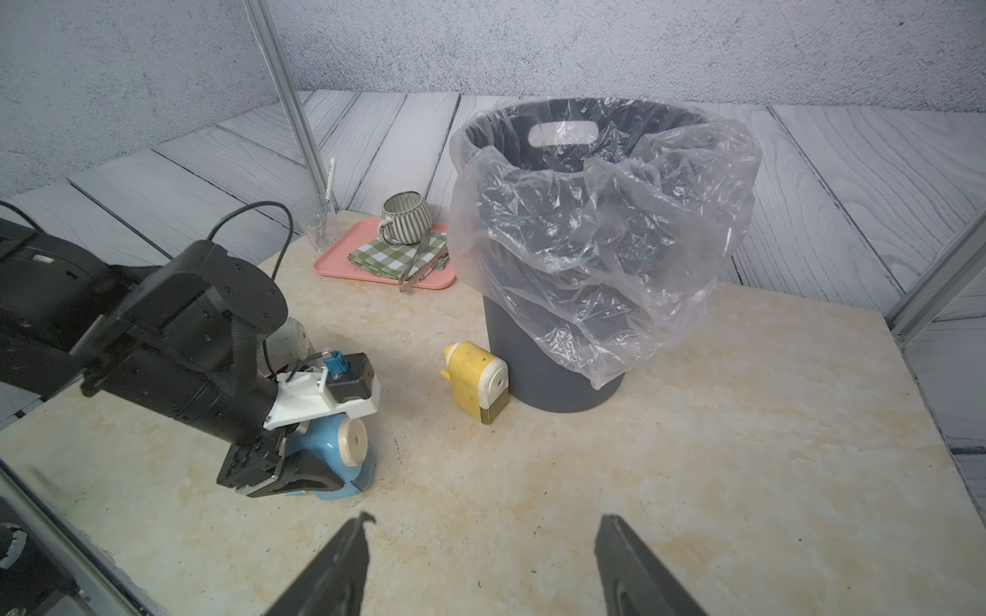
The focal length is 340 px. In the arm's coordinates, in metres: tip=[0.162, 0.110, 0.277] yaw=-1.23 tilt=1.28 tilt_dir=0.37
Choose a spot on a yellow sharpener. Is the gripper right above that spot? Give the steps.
Yellow sharpener: pixel (477, 370)
Where the gripper would land: below the picture
Gap right in the picture ≈ -0.028 m
Gap up in the picture ≈ 0.215 m
Picture right, in the arm's axes = (cos(yaw), sin(yaw)) = (cos(-1.23), sin(-1.23)) = (0.334, -0.942)
Picture up, in the arm's axes = (-sin(yaw), cos(yaw)) = (0.942, 0.334)
Move = gap right * picture right + gap up * picture up = -0.028 * (0.334, -0.942) + 0.215 * (0.942, 0.334) = (0.193, 0.098) m
New position = tip + move = (0.162, 0.110) + (0.193, 0.098) = (0.355, 0.208) m
Distance to move = sqrt(0.193^2 + 0.098^2) = 0.216 m
Lined up (within 0.02 m)? 0.216 >= 0.02, so no
